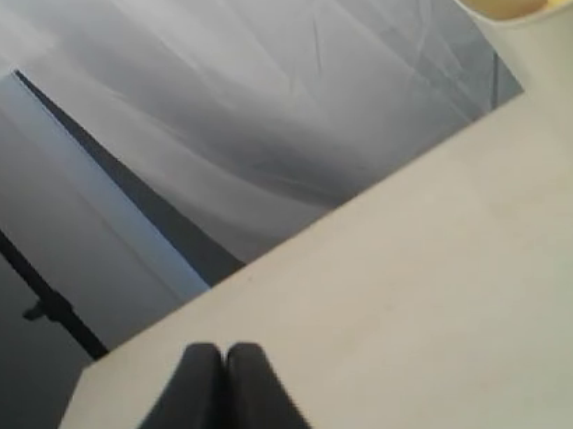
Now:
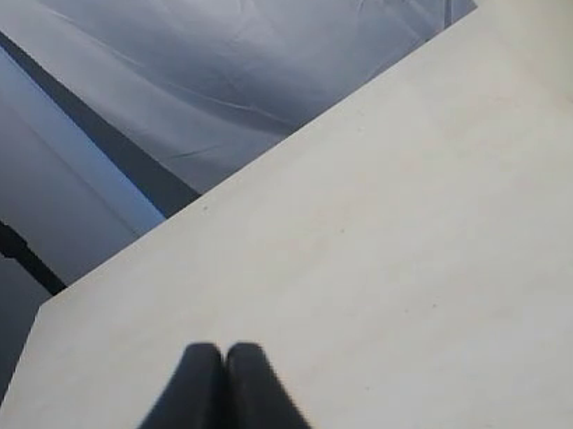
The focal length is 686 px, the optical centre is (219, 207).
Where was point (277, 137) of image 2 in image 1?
[323, 209]
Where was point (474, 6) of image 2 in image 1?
[521, 90]
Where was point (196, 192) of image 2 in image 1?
[240, 261]
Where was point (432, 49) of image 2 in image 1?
[480, 131]
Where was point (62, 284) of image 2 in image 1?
[104, 349]
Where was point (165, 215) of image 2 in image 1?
[210, 284]
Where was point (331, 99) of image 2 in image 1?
[377, 175]
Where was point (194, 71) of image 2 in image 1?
[243, 146]
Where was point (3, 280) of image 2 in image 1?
[48, 345]
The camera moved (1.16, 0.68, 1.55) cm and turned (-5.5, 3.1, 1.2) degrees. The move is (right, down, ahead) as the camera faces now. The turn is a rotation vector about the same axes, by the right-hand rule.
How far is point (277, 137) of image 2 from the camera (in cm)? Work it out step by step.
Match in image 1: (323, 209)
Lens distortion: small
With the camera's turn undone = (323, 209) rotated by (5.5, -3.1, -1.2) degrees = (285, 141)
Shift in x = 285 − 277 = 8 px, too small to triangulate
Depth ≈ 99.3 cm
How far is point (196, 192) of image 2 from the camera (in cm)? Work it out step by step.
Match in image 1: (240, 261)
Lens distortion: small
With the camera's turn undone = (240, 261) rotated by (5.5, -3.1, -1.2) degrees = (203, 195)
Shift in x = 203 − 196 = 7 px, too small to triangulate
Depth ≈ 107.2 cm
